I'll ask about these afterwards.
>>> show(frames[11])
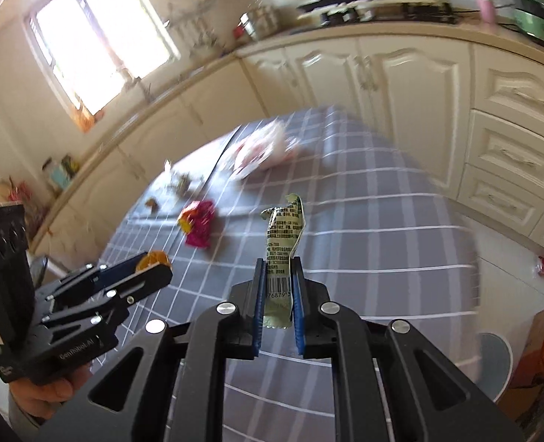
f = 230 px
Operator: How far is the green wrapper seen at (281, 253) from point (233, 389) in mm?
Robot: 129 mm.
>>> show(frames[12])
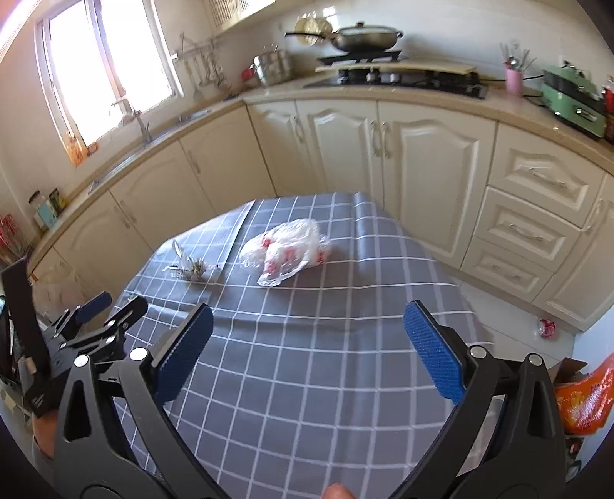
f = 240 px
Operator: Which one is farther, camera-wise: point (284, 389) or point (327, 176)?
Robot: Point (327, 176).
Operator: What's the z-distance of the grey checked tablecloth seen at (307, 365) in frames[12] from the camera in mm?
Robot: 218 mm.
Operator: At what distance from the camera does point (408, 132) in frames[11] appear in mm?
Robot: 737 mm.
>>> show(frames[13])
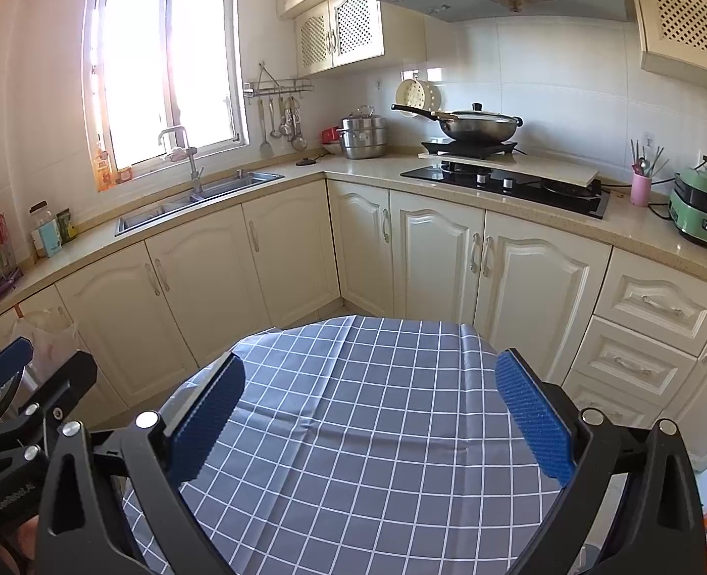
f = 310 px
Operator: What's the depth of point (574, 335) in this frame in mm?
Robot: 780 mm.
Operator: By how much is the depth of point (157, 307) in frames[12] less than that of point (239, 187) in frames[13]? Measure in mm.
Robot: 984 mm.
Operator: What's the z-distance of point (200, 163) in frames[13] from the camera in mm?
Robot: 1463 mm.
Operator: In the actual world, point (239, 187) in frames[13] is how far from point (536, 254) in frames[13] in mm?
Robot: 1217 mm.
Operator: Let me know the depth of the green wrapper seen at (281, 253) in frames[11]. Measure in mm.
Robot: 128 mm.
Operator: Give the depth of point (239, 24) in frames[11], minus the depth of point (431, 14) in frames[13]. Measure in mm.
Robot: 410 mm.
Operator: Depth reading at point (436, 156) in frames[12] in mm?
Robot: 660 mm.
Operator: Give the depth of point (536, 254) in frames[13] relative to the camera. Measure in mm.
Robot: 793 mm.
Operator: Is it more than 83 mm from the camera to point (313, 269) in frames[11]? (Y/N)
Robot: Y.
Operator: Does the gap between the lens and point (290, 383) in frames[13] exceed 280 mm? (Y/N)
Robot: Y.
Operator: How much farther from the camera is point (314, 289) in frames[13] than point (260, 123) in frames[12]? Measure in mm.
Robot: 431 mm.
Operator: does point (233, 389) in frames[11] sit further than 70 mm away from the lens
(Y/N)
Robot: Y.
